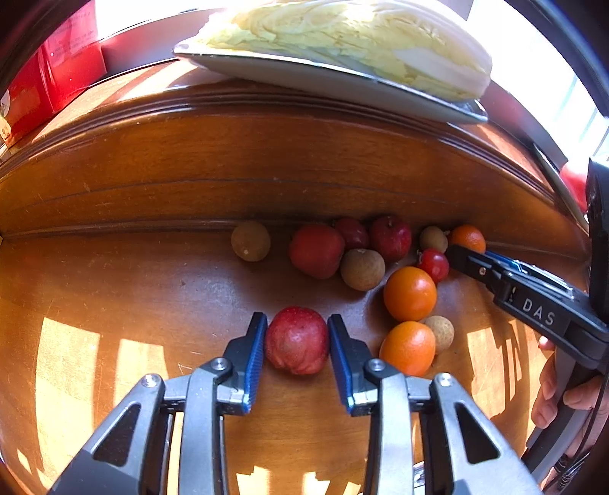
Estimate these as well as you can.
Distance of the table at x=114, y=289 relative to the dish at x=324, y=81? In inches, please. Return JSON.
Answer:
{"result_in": 6.6}
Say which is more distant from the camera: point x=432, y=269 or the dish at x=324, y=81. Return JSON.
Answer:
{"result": "point x=432, y=269"}
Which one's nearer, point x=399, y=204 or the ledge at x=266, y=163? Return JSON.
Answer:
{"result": "ledge at x=266, y=163"}
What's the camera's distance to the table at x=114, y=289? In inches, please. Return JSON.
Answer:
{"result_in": 4.9}
